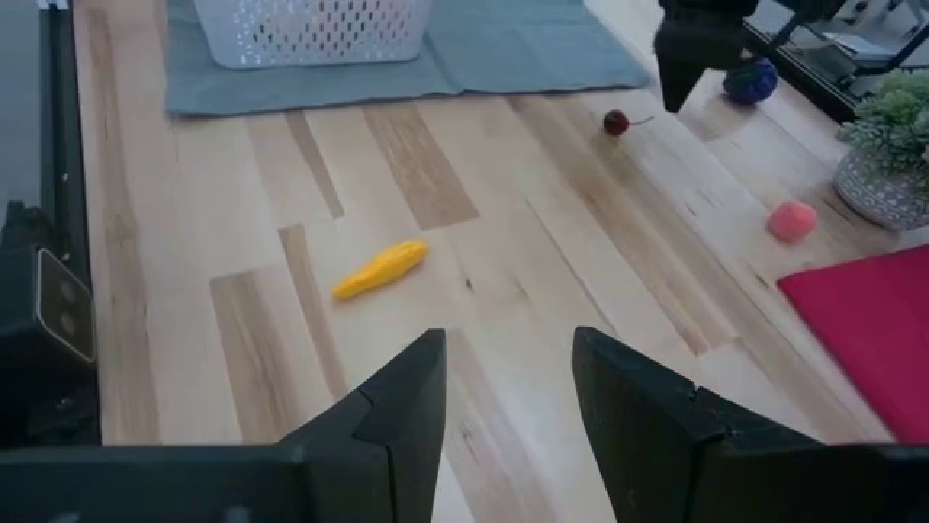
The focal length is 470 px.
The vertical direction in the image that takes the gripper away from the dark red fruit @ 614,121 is down.
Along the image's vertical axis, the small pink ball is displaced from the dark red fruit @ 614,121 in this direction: down.
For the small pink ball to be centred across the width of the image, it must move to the left.
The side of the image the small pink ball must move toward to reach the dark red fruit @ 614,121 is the left.
